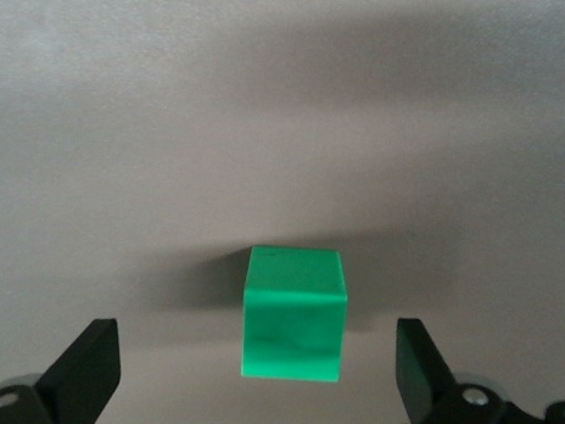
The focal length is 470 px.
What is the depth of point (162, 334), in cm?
20.5
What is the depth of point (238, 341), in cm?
20.5
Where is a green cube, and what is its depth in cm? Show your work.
Position in the image: (294, 312)
Edges: (289, 379), (298, 248)
Apparent size = √((298 − 289)² + (379 − 248)²) = 131 px
Physical size ≈ 4.8 cm
Depth = focal length × physical size / apparent size = 470 × 4.8 / 131 = 17.2 cm
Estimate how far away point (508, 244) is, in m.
0.189
